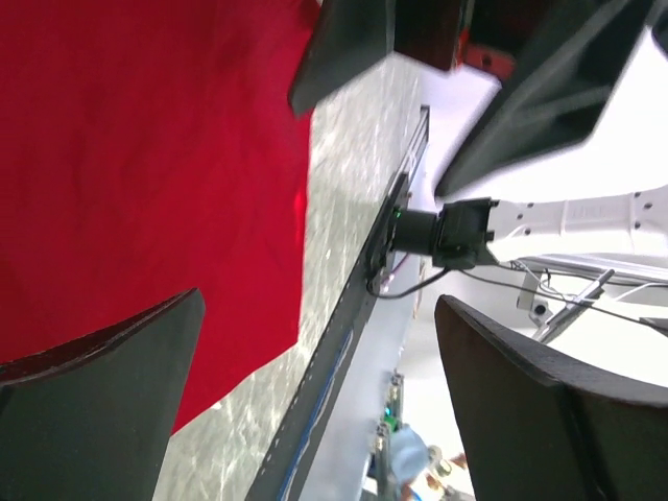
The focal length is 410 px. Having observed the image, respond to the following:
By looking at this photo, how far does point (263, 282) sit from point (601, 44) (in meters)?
0.209

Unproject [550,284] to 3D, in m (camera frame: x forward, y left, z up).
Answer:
(0.894, -0.480, -0.069)

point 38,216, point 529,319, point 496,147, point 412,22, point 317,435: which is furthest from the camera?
point 529,319

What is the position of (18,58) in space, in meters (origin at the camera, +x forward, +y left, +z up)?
(0.111, 0.087, 0.053)

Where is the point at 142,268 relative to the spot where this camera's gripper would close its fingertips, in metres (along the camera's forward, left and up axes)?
(0.018, 0.072, 0.011)

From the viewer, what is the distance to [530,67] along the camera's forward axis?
0.136 metres

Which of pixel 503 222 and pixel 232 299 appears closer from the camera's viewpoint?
pixel 232 299

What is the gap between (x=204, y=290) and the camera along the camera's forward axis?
0.208 meters

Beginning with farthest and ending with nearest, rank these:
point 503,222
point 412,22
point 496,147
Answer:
point 503,222 > point 412,22 > point 496,147

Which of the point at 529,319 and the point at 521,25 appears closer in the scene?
the point at 521,25

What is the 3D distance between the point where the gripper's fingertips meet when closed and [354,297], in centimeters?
33.9

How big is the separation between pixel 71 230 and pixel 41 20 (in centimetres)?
6.2

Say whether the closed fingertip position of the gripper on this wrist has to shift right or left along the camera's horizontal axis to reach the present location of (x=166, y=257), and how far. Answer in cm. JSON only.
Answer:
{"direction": "left", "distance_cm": 6.7}

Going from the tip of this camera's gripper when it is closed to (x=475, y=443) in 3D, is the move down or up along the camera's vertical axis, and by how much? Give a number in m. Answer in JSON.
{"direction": "down", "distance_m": 0.032}

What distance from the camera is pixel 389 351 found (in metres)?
0.822

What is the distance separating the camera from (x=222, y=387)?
24.1 centimetres

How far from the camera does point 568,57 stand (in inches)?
5.36

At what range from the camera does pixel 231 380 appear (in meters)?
0.248

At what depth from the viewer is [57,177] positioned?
127 millimetres

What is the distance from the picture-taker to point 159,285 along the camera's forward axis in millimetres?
178

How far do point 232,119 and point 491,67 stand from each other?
13.3 centimetres

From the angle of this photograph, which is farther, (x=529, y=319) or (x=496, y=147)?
(x=529, y=319)

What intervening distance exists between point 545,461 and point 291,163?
23.6cm

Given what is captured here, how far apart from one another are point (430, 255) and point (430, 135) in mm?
332

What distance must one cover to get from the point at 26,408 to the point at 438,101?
76.7cm

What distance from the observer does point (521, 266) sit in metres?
0.880

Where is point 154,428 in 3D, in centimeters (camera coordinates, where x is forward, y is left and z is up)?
(11.2, 4.9, -4.8)
